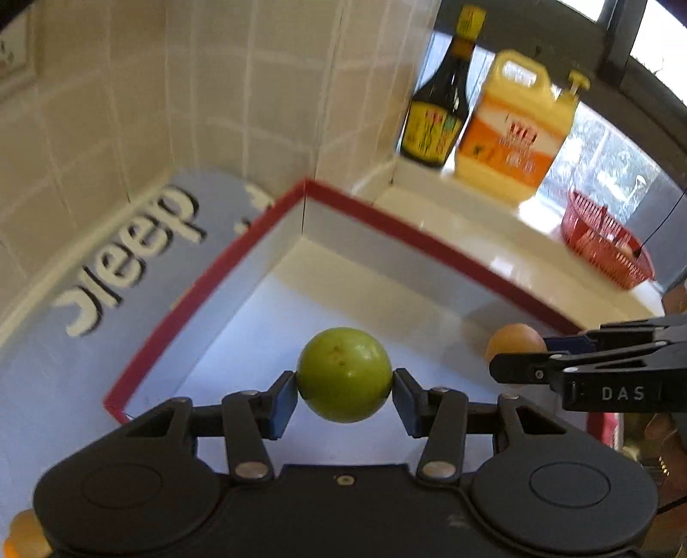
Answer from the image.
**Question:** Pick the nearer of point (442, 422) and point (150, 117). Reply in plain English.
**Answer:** Closer: point (442, 422)

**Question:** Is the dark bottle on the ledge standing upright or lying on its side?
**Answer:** The dark bottle is standing upright.

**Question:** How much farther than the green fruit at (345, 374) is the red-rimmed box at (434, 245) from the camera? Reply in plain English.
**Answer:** About 11.1 centimetres.

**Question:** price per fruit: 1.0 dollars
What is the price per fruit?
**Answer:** The price per fruit is 1.0 dollars.

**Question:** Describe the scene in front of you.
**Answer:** Your gripper is holding a round green fruit over a white box with a red rim, which sits on a grey-blue surface with lettering on it. Behind it are a tiled wall and a ledge with a dark bottle, a yellow jug and a red basket. Another gripper at the right is near a small orange-brown round object.

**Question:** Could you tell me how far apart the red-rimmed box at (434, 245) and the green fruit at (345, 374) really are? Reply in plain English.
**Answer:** It comes to 14.8 centimetres.

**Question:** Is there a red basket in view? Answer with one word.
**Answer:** Yes

